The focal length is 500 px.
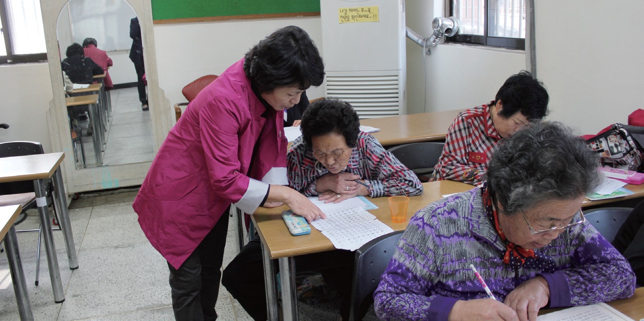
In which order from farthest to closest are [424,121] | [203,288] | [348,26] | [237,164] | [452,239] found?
[348,26] > [424,121] > [203,288] > [237,164] > [452,239]

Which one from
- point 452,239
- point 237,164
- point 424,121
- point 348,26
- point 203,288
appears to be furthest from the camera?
point 348,26

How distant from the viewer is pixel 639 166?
7.57 ft

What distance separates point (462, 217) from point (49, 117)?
159 inches

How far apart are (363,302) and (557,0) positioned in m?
2.26

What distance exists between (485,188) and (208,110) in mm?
923

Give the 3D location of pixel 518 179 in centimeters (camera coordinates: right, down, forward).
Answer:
(41, 4, 106)

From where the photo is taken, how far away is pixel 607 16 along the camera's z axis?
2.58m

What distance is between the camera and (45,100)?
4.45m

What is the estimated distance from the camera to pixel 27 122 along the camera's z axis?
444 cm

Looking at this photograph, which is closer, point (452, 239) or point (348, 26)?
point (452, 239)

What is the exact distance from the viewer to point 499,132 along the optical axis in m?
2.36

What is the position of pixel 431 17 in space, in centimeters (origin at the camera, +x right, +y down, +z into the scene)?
(99, -130, 457)

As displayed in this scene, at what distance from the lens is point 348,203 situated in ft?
6.70

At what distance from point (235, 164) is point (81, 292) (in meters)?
1.79

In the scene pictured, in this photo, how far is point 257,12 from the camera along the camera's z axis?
4.68 meters

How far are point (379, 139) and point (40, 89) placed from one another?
10.5 feet

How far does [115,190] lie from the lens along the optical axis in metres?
4.68

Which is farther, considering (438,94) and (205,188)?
(438,94)

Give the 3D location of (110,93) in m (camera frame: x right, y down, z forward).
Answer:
(-1.81, -0.58, 4.32)

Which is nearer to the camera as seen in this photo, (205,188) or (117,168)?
(205,188)

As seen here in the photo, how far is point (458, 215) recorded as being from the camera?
121 cm

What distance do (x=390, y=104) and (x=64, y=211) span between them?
2721 millimetres
